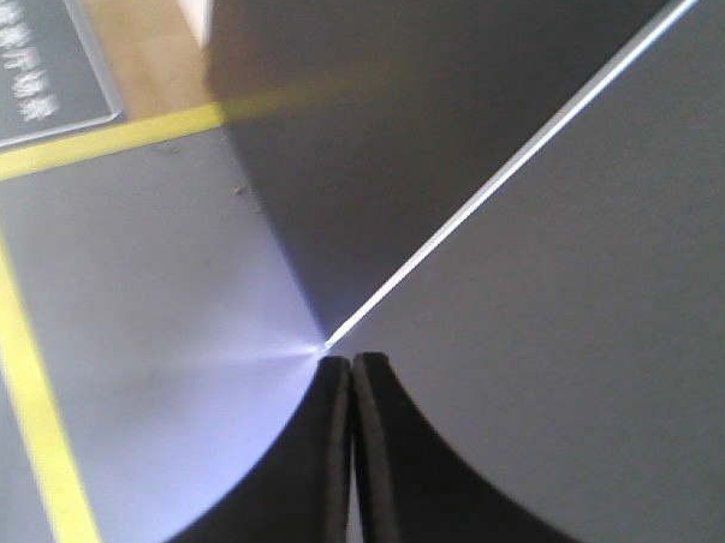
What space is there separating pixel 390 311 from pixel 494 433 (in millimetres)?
256

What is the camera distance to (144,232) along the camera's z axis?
3.783 feet

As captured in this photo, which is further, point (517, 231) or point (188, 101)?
point (188, 101)

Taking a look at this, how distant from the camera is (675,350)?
0.427 metres

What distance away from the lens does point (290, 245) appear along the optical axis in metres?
1.130

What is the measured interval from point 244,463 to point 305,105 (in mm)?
628

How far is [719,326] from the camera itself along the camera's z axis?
0.399 m

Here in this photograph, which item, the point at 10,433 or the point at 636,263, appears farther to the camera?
the point at 10,433

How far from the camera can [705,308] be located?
0.408 meters

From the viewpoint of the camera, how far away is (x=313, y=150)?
0.911 m

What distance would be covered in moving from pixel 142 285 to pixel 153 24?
0.687 m

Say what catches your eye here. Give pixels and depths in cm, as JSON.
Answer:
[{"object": "door", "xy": [556, 285], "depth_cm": 52.8}, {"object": "grey sign", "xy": [33, 57], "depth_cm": 126.8}]

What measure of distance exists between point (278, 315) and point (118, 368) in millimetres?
296

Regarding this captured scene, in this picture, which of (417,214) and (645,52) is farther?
(417,214)

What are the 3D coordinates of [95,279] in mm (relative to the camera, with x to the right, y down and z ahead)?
(-498, 15, 1094)

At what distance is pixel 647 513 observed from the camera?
437 millimetres

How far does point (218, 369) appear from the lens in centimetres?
107.6

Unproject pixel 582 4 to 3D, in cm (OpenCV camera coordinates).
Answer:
(17.1, -20.9, 45.9)
